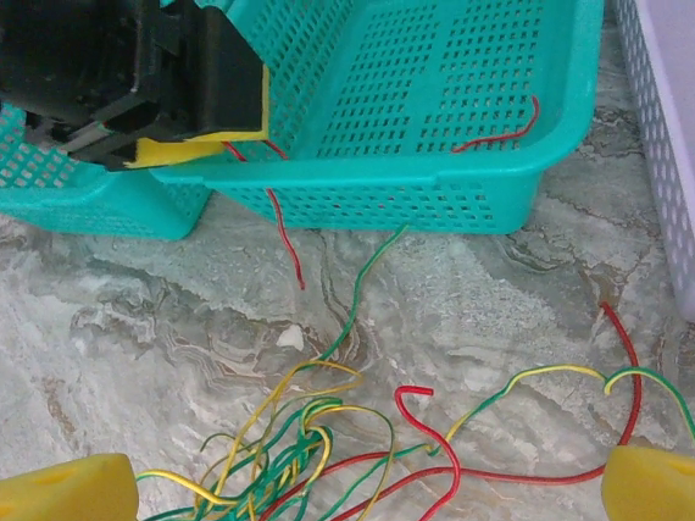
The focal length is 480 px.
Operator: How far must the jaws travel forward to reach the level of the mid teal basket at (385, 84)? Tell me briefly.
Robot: 390 millimeters along the approach axis.
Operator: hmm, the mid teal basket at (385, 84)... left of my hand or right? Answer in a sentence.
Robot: The answer is right.
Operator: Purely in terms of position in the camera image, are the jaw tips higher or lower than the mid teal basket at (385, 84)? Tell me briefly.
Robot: The jaw tips are lower in the camera image.
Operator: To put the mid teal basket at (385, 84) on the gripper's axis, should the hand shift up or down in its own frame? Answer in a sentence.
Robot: It's up.
